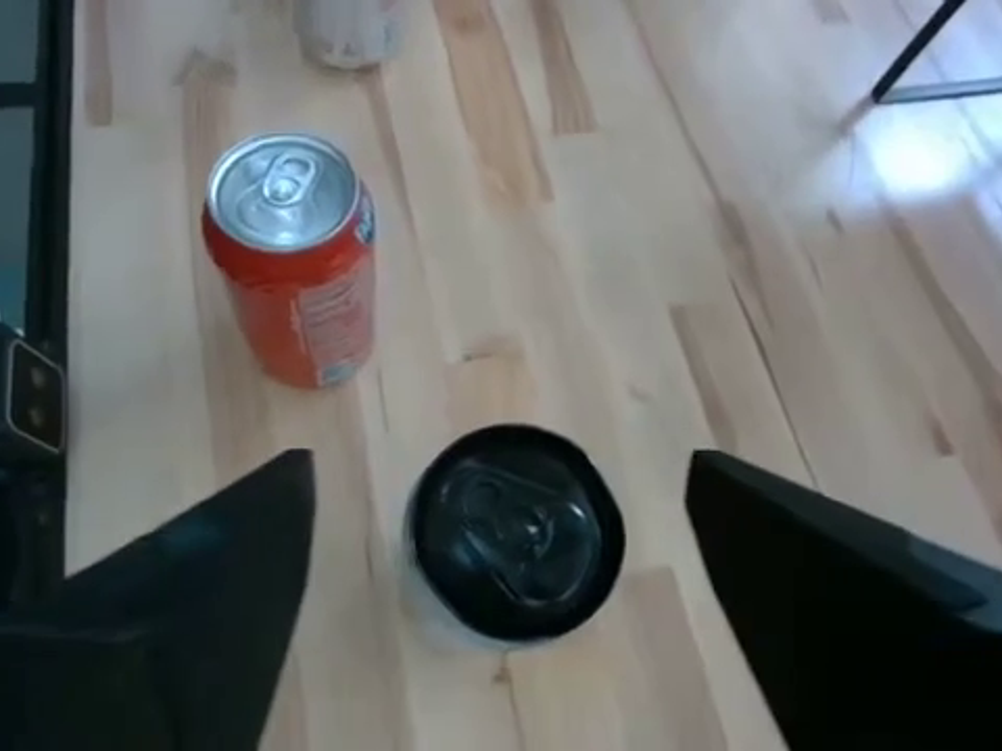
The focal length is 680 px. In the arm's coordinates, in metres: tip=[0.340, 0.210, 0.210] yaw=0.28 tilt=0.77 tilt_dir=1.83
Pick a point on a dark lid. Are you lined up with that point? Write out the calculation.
Dark lid: at (516, 535)
Spot straight below the gripper: (493, 546)
Gap right in the picture ≈ 0.005 m
Gap up in the picture ≈ 0.003 m
Picture right, in the arm's axes = (cos(yaw), sin(yaw)) = (cos(0.28), sin(0.28)) = (0.961, 0.276)
Picture up, in the arm's axes = (-sin(yaw), cos(yaw)) = (-0.276, 0.961)
Move = gap right * picture right + gap up * picture up = 0.005 * (0.961, 0.276) + 0.003 * (-0.276, 0.961) = (0.004, 0.004) m
Target = tip + move = (0.340, 0.210) + (0.004, 0.004) = (0.344, 0.214) m
Distance to move = sqrt(0.004^2 + 0.004^2) = 0.006 m
Lined up (within 0.02 m)? 0.006 < 0.02, so yes
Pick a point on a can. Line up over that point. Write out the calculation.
Can: at (289, 217)
Spot straight below the gripper: (493, 546)
Gap right in the picture ≈ -0.069 m
Gap up in the picture ≈ 0.120 m
Picture right, in the arm's axes = (cos(yaw), sin(yaw)) = (cos(0.28), sin(0.28)) = (0.961, 0.276)
Picture up, in the arm's axes = (-sin(yaw), cos(yaw)) = (-0.276, 0.961)
Move = gap right * picture right + gap up * picture up = -0.069 * (0.961, 0.276) + 0.120 * (-0.276, 0.961) = (-0.099, 0.096) m
Target = tip + move = (0.340, 0.210) + (-0.099, 0.096) = (0.241, 0.306) m
Distance to move = sqrt((-0.099)^2 + 0.096^2) = 0.138 m
Lined up before the move (within 0.02 m)? 0.138 >= 0.02, so no
